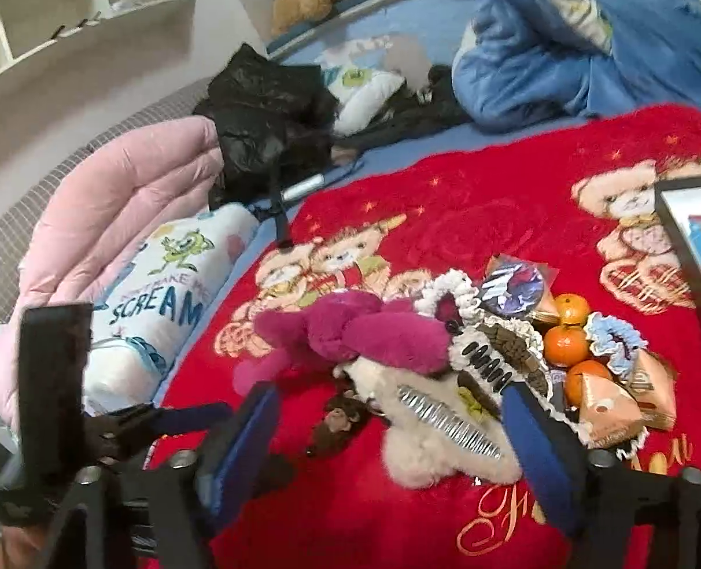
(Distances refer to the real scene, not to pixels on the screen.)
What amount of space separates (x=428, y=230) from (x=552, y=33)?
1.812ft

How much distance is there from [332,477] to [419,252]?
31.3cm

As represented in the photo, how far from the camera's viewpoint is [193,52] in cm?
137.3

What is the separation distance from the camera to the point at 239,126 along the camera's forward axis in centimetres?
98.1

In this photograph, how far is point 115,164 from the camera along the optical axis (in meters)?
0.851

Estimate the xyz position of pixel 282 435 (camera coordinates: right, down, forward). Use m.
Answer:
(-0.072, 0.153, 0.337)

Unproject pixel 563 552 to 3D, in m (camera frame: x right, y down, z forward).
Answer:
(0.125, 0.165, 0.141)

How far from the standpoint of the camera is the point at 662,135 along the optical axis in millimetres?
375

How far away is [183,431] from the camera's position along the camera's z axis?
0.718ft

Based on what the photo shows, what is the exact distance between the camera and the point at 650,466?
14.4 cm

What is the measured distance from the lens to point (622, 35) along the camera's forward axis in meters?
0.455

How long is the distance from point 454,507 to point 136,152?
1.161 metres

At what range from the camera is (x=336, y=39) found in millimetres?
1143

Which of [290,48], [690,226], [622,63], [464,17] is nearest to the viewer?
[690,226]

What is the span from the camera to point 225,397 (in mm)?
425

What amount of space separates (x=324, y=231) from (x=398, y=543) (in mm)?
554

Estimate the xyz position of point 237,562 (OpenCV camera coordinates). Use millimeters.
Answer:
(-111, 247, 237)

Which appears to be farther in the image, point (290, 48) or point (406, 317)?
point (290, 48)

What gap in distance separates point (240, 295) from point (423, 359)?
46.8 cm

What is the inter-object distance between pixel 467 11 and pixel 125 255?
1314 mm

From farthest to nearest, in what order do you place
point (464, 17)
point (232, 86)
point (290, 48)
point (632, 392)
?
point (290, 48) > point (232, 86) > point (464, 17) > point (632, 392)

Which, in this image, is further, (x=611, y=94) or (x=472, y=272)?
(x=611, y=94)
